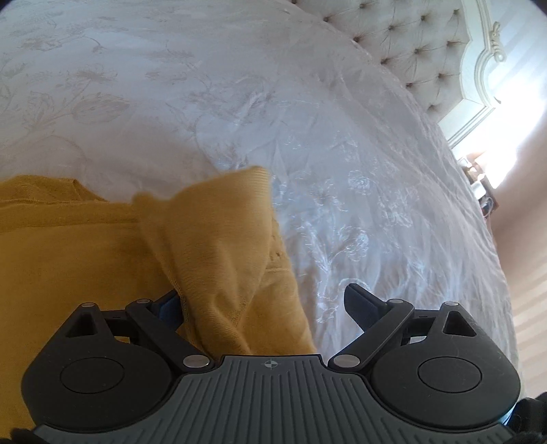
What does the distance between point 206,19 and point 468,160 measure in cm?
148.6

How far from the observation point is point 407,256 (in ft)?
1.15

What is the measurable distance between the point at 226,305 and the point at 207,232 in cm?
3.5

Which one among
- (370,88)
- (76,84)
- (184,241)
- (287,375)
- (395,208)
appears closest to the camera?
(287,375)

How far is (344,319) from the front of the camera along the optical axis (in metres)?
0.23

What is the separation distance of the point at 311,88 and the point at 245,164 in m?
0.34

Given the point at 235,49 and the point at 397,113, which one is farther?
the point at 397,113

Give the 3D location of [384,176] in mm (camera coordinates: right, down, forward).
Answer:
(214, -98, 441)

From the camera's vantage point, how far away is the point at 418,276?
341 millimetres

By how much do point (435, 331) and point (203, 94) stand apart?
1.081 ft

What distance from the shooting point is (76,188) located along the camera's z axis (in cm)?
14.6

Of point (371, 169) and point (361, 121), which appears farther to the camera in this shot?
point (361, 121)

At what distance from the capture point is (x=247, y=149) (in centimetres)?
27.4

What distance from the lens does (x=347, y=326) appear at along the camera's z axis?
23.1 cm

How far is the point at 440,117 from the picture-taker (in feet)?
3.17

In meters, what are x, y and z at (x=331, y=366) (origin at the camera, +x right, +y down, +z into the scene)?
(0.016, 0.037, 0.061)

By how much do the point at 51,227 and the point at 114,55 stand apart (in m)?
0.27

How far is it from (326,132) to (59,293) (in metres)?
0.42

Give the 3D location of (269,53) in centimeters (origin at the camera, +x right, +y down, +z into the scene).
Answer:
(-0.2, -40.4, 49.0)

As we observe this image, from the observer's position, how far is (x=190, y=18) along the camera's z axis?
40.9 centimetres

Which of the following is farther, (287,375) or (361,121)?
(361,121)

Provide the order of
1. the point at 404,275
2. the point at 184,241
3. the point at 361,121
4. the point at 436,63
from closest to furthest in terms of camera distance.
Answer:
the point at 184,241
the point at 404,275
the point at 361,121
the point at 436,63

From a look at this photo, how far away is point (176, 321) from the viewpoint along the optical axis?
0.10 m
